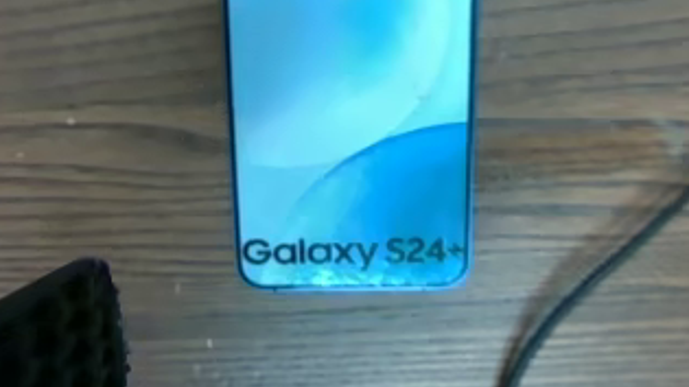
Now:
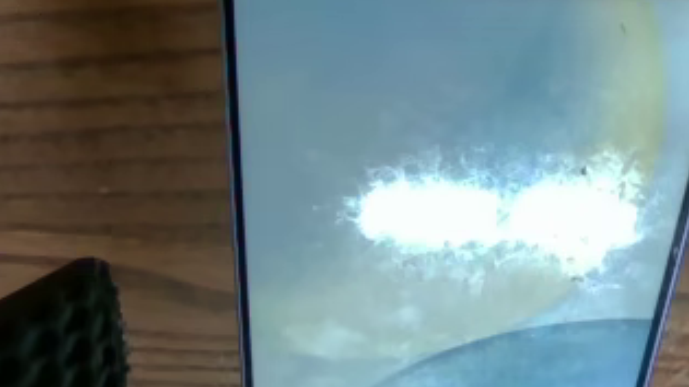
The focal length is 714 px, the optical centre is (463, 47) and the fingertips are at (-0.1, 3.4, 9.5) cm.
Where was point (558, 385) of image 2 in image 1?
[420, 173]
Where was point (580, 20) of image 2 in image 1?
out of view
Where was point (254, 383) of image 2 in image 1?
[239, 199]
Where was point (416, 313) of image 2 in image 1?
[333, 137]
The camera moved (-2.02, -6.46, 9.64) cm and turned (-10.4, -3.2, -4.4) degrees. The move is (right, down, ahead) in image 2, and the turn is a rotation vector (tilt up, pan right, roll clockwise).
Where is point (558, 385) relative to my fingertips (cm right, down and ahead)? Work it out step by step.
Same point in image 1: (420, 173)
Lens distortion: small
Without the rotation = (420, 173) rotated by (10.4, 3.2, 4.4) degrees = (456, 40)
Parallax in y = 40 - 385 = -345 px
Pixels from centre = 40 - 47 = -7 px
Depth = (focal length * move down - pixels from centre * move ahead) / parallax = (714 * (-6.46) - (-7) * 9.64) / (-345) = (-4612.44 - (-67.48)) / (-345) = -4544.96 / (-345) = 13.2 cm
Right of the camera = (x - centre x) * depth / focal length = (558 - 463) * 13.2 / 714 = 1.8 cm
Down from the camera = (y - centre y) * depth / focal length = (385 - 47) * 13.2 / 714 = 6.2 cm
From the fingertips = (right, down, depth) - fingertips = (1.8, 6.2, 13.2) - (-0.1, 3.4, 9.5) = (1.9, 2.8, 3.7) cm
Would closing now pinch that exact spot? no
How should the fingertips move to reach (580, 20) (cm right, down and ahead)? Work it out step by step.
Same point in image 1: out of view, so can't triangulate
Depth by eye ≈ 10.5 cm
Right of the camera = (x - centre x) * depth / focal length = (580 - 463) * 10.5 / 714 = 1.7 cm
Down from the camera = (y - centre y) * depth / focal length = (20 - 47) * 10.5 / 714 = -0.4 cm
From the fingertips = (right, down, depth) - fingertips = (1.7, -0.4, 10.5) - (-0.1, 3.4, 9.5) = (1.8, -3.8, 1.0) cm
Would closing now pinch that exact spot? no
